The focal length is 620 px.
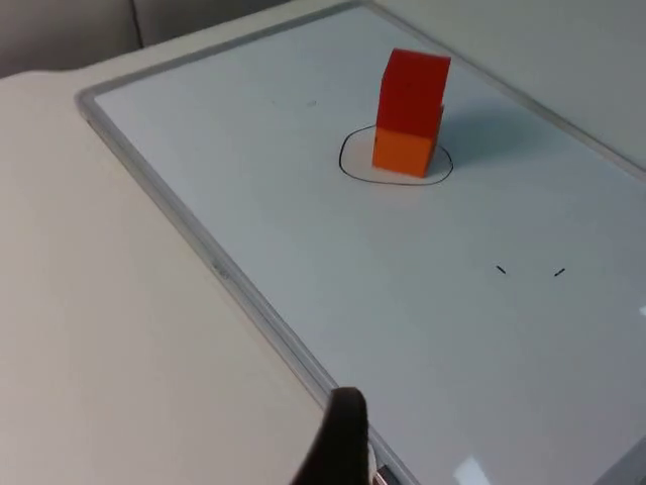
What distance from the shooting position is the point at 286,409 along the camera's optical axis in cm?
41.4

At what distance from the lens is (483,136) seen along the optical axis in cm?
61.7

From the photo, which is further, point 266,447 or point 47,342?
point 47,342

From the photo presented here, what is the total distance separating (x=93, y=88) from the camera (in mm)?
650

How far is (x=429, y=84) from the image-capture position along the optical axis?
499mm

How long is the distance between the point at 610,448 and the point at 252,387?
0.774 feet

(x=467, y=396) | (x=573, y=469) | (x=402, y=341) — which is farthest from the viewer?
(x=402, y=341)

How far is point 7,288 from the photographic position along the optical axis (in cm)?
47.6

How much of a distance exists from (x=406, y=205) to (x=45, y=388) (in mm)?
317

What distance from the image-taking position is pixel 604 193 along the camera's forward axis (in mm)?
568

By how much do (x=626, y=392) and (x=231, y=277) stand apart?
0.297 metres

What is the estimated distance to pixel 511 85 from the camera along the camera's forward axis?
693 mm

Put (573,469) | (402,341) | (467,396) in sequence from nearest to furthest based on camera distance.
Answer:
(573,469)
(467,396)
(402,341)

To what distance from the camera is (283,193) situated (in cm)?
55.1

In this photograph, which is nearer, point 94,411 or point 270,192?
point 94,411

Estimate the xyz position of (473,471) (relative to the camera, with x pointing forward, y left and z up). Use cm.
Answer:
(38.8, -9.2, -13.5)

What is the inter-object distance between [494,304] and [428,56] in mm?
215

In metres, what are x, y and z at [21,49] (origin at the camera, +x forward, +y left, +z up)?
(0.707, 0.345, 0.232)

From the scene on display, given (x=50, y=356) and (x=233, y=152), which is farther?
(x=233, y=152)

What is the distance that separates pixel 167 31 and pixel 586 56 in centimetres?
51.7

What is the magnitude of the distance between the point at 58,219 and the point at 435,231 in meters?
0.319

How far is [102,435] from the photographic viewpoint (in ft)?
1.310

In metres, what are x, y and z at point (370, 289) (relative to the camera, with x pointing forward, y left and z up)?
(0.482, -0.035, -0.028)
